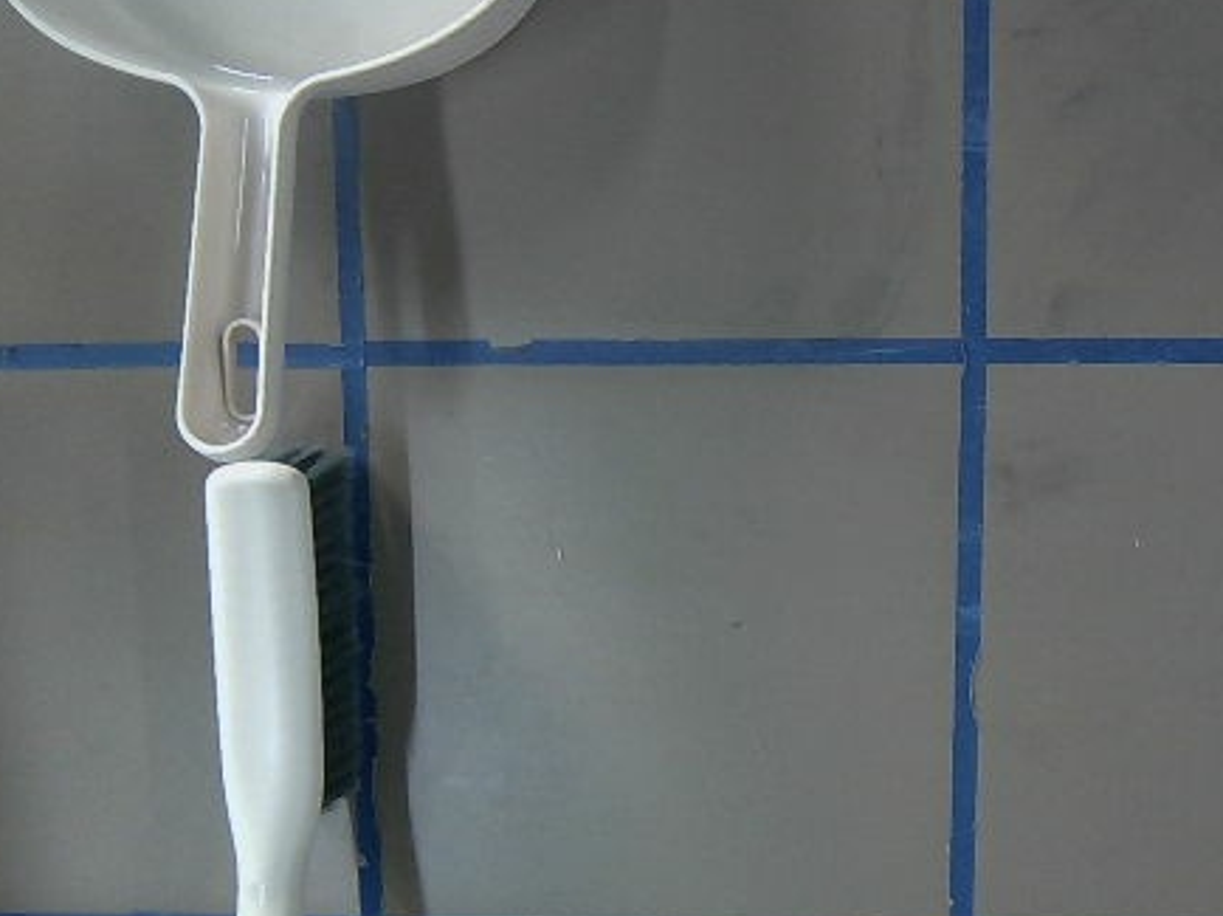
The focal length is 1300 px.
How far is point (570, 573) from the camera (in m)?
0.522
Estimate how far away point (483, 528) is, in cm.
52.1
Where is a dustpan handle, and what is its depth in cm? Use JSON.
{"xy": [232, 390], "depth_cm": 47.9}
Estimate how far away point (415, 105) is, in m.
0.503
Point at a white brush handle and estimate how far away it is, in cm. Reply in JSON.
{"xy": [257, 503], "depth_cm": 46.6}
